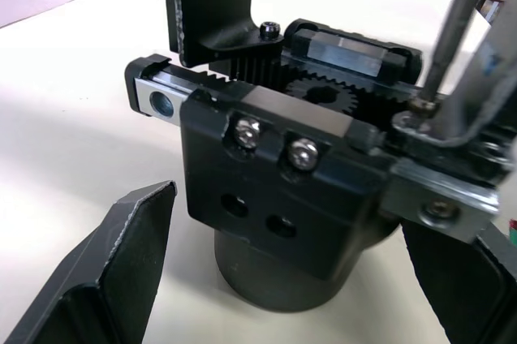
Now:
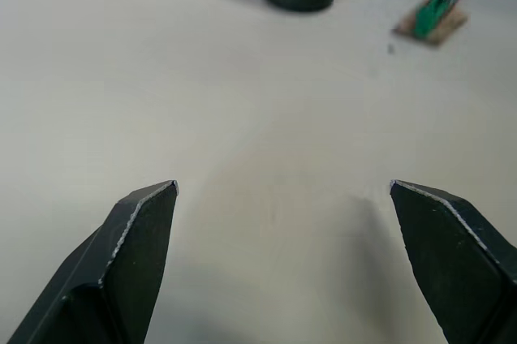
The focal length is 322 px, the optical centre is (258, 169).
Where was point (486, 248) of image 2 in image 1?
on the gripper
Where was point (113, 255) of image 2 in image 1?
on the gripper
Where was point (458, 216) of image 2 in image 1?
on the gripper
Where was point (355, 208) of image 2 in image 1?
out of view
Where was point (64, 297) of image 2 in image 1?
on the gripper
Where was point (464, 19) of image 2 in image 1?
out of view
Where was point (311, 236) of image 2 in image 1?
out of view
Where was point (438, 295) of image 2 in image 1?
on the gripper
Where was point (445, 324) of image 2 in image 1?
on the gripper
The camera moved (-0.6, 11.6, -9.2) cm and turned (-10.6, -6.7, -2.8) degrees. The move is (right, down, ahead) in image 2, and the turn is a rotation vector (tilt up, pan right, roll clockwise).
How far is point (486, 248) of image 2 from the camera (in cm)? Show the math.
In image 1: it moves with the camera, so can't triangulate
Estimated depth ≈ 6.2 cm
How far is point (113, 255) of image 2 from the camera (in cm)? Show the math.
In image 1: it moves with the camera, so can't triangulate
Estimated depth ≈ 6.2 cm
